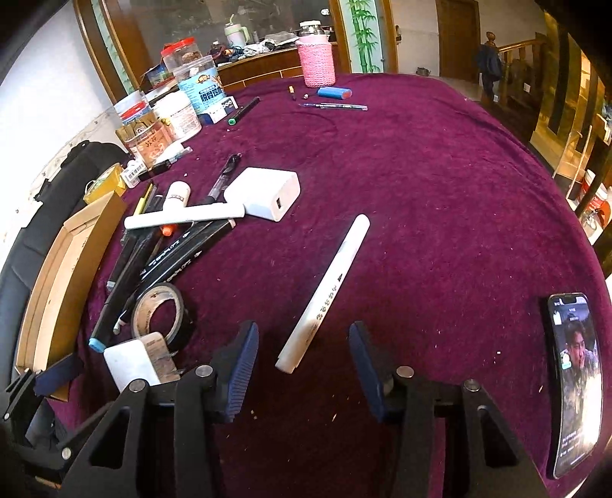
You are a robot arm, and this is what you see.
Query: What's the camera's distance to the white marker at (327, 293)?
Result: 14.9 cm
Query: what depth is point (288, 389) at
Result: 12.6 cm
Query: distance from camera to point (402, 84)?
Result: 40.6 cm
Query: How far into the scene is point (407, 402), counting from the camera?
Result: 6.0 cm
Query: which of point (497, 250) and point (303, 115) does the camera see from farther away
Result: point (303, 115)
Query: camera to point (439, 388) distance pls
Result: 6.8 cm
Query: Measure how far the white marker at (327, 293) and point (497, 250) are from each other.
Result: 15.0 cm
